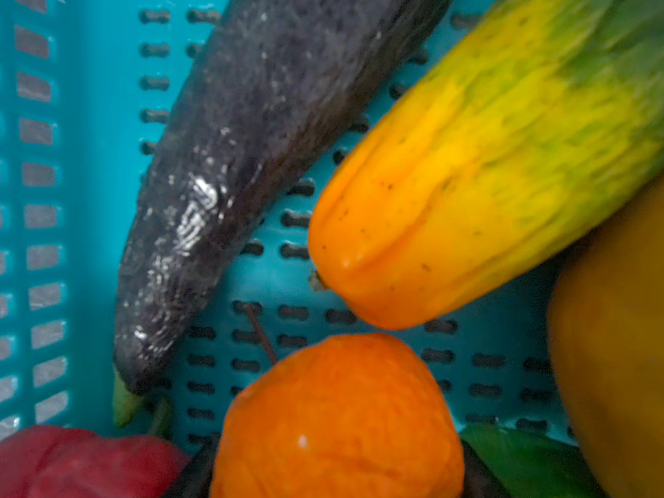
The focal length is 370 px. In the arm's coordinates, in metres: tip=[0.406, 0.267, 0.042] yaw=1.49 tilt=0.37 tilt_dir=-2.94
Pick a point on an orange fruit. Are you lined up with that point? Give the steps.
Orange fruit: pixel (332, 401)
Going straight down, the gripper lands at: (330, 462)
Error right in the image ≈ 0.004 m
Error up in the image ≈ 0.027 m
Image right, in the arm's axes = (cos(yaw), sin(yaw)) = (cos(1.49), sin(1.49)) = (0.081, 0.997)
Image up, in the arm's axes = (-sin(yaw), cos(yaw)) = (-0.997, 0.081)
Move = error right × image right + error up × image up = 0.004 × (0.081, 0.997) + 0.027 × (-0.997, 0.081) = (-0.027, 0.006) m
Goal = tip + move = (0.406, 0.267) + (-0.027, 0.006) = (0.379, 0.273) m
Distance to move = √((-0.027)² + 0.006²) = 0.028 m
Lined up (within 0.02 m)? 0.028 ≥ 0.02, so no
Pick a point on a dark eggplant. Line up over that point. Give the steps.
Dark eggplant: pixel (258, 135)
Going straight down, the gripper lands at: (330, 462)
Error right in the image ≈ -0.013 m
Error up in the image ≈ 0.075 m
Image right, in the arm's axes = (cos(yaw), sin(yaw)) = (cos(1.49), sin(1.49)) = (0.081, 0.997)
Image up, in the arm's axes = (-sin(yaw), cos(yaw)) = (-0.997, 0.081)
Move = error right × image right + error up × image up = -0.013 × (0.081, 0.997) + 0.075 × (-0.997, 0.081) = (-0.076, -0.007) m
Goal = tip + move = (0.406, 0.267) + (-0.076, -0.007) = (0.330, 0.260) m
Distance to move = √((-0.076)² + (-0.007)²) = 0.076 m
Lined up to begin with (within 0.02 m)? 0.076 ≥ 0.02, so no
